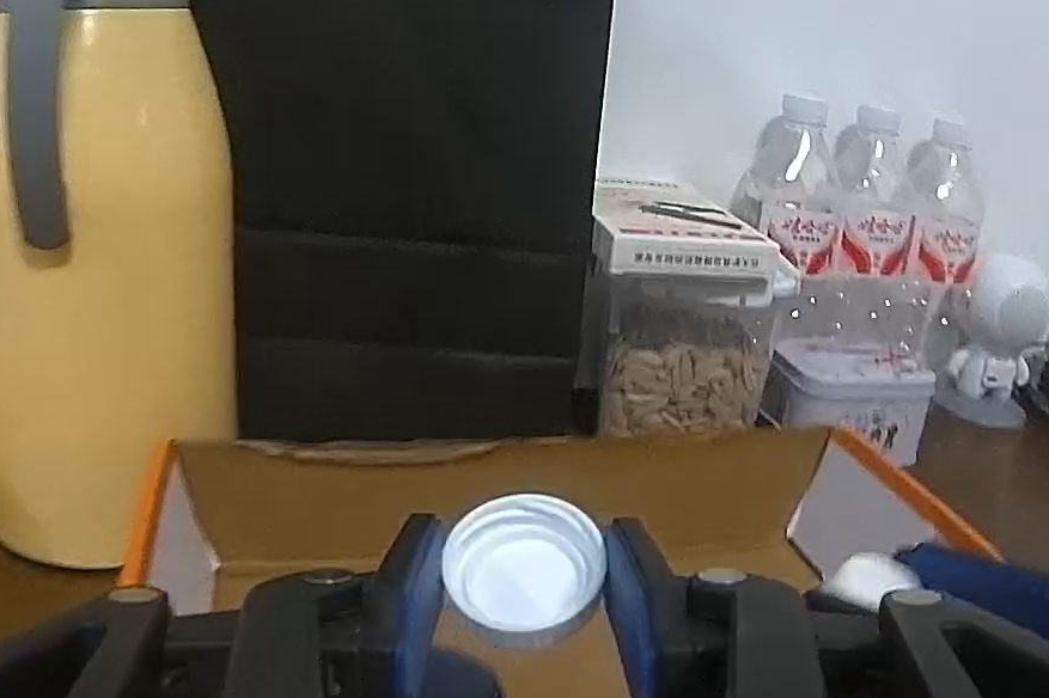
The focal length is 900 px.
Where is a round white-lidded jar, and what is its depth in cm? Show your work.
Location: (524, 575)
Edge pixels: (523, 494), (523, 646)
Span in pixels = 646 - 494 = 152 px
Real span: about 2.3 cm
Depth = focal length * real span / span in pixels = 900 * 2.3 / 152 = 13.6 cm
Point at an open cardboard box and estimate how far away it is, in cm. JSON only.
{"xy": [809, 477], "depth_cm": 44.4}
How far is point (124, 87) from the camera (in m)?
0.328
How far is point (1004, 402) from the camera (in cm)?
65.4
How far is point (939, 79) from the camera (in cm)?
61.8
